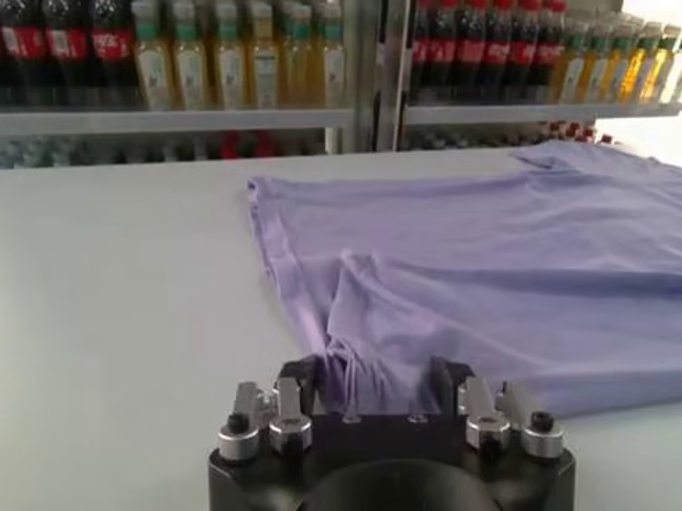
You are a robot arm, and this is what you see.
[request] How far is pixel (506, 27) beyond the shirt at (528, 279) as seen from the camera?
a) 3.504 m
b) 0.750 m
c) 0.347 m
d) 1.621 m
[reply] b
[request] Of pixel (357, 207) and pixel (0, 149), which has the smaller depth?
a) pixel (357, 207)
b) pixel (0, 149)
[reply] a
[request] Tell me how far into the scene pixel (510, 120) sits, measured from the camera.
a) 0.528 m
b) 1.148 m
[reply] b
